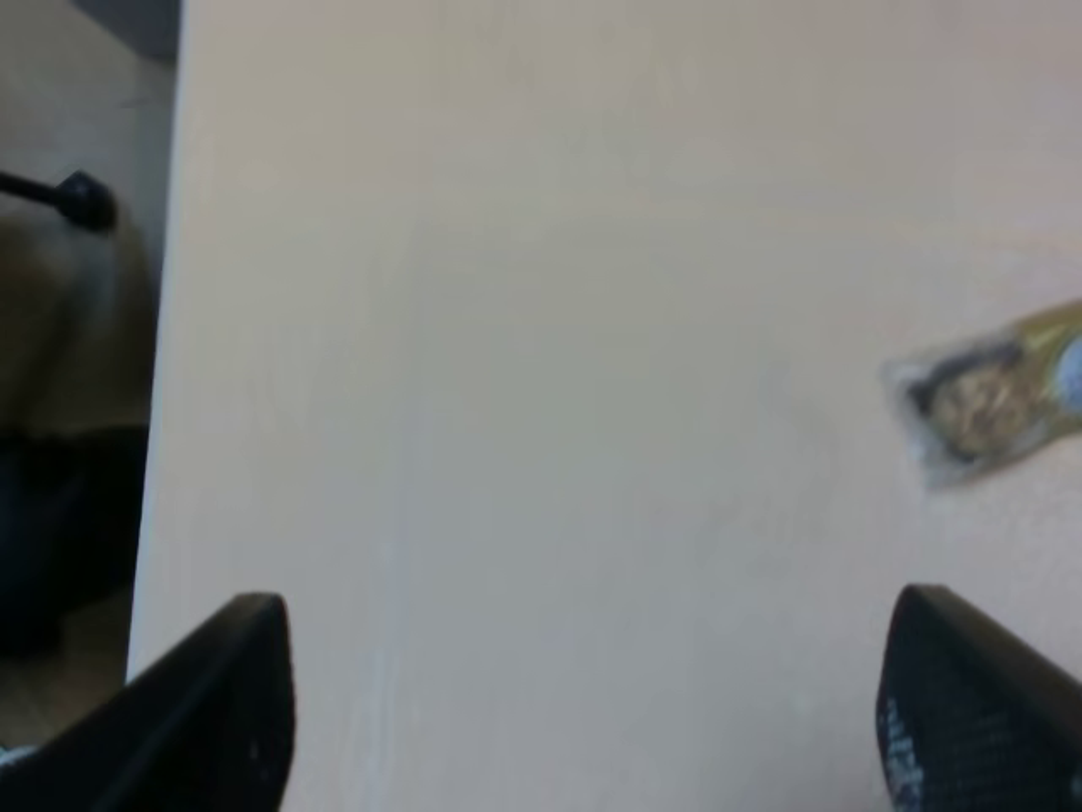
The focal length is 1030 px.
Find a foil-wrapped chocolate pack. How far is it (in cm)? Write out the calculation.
Pixel: (998, 393)
Edges: (981, 337), (1023, 456)
Span in pixels = √((1023 - 981)² + (456 - 337)²) = 126 px
True span ≈ 4.4 cm
Depth = focal length × true span / span in pixels = 1030 × 4.4 / 126 = 36.0 cm
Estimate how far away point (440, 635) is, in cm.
38.0
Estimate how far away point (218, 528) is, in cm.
39.7
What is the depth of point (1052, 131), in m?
0.381
